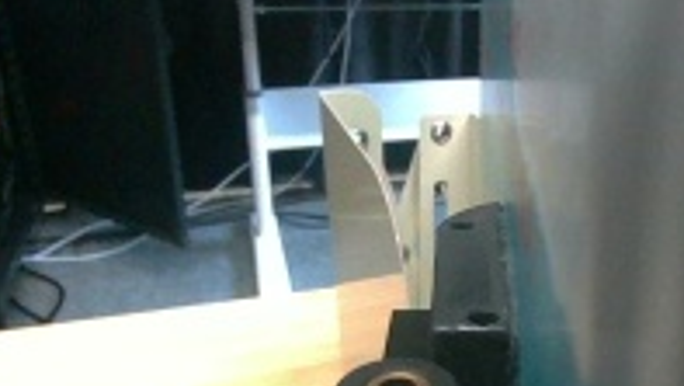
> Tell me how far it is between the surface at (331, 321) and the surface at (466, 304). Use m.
0.377 metres or so.
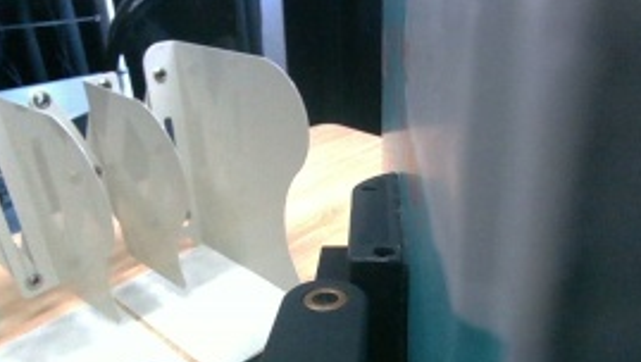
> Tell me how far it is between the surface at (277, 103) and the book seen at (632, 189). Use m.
0.291 metres or so.
